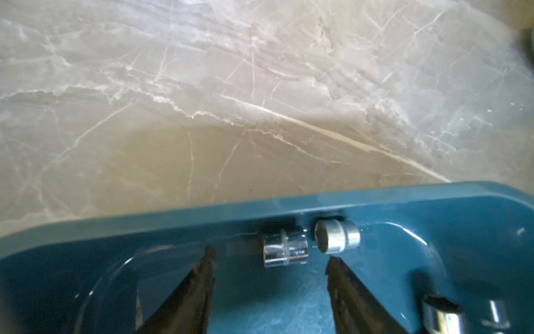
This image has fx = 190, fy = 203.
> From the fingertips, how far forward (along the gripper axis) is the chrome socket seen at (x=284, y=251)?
0.4 inches.
